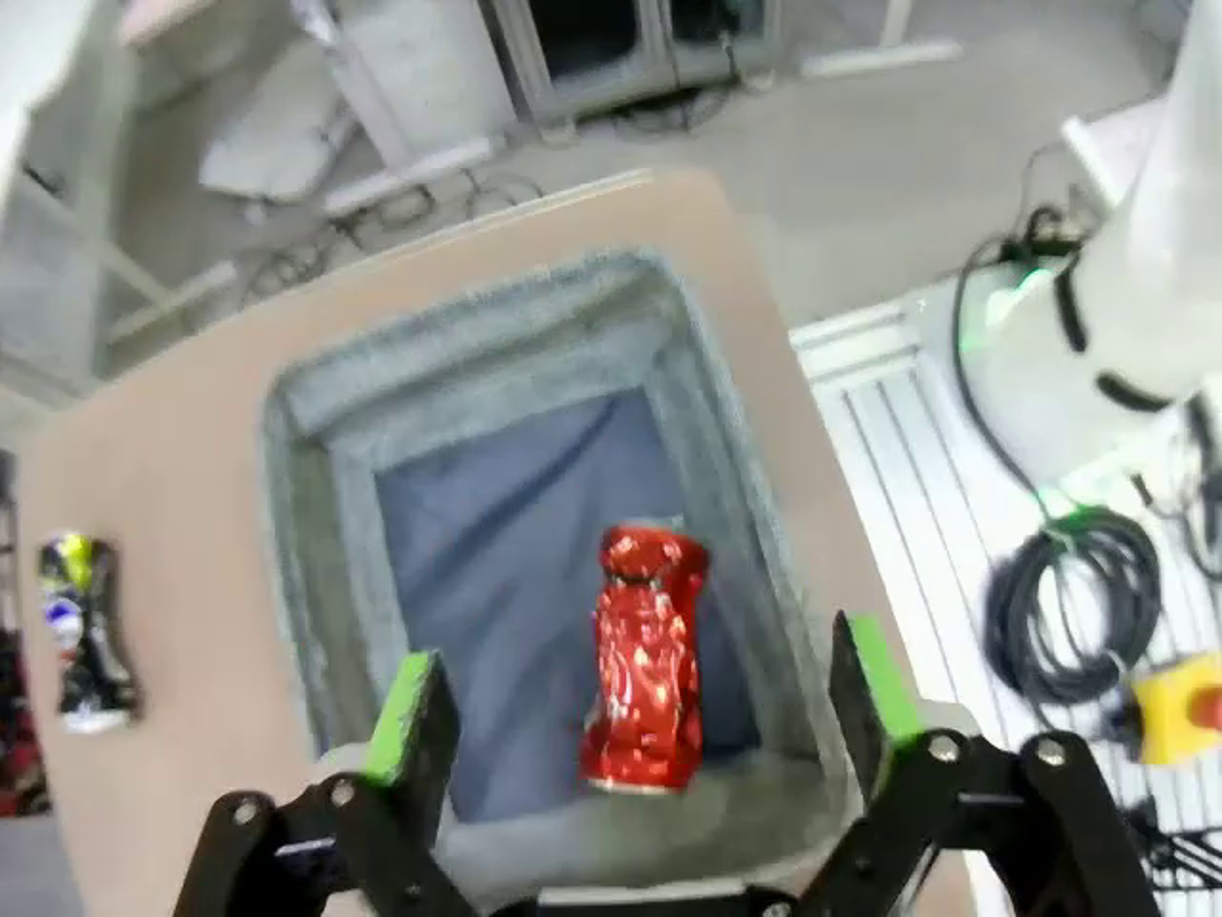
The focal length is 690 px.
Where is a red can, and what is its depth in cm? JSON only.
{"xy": [648, 660], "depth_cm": 30.1}
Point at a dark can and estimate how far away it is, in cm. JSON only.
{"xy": [86, 629], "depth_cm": 34.4}
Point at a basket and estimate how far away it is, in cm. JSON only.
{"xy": [308, 516], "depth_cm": 33.7}
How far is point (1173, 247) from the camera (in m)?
0.243
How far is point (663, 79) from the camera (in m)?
1.404
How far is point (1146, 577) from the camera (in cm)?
42.2
